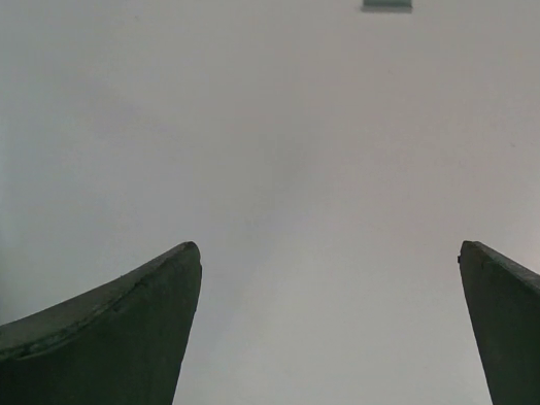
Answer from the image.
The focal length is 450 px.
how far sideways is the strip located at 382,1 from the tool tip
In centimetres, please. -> right: 3.5 centimeters
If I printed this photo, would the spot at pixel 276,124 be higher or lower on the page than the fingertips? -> higher
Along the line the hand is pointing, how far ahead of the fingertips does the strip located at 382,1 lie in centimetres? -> around 22.1 centimeters
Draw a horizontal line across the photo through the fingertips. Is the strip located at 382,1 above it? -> yes
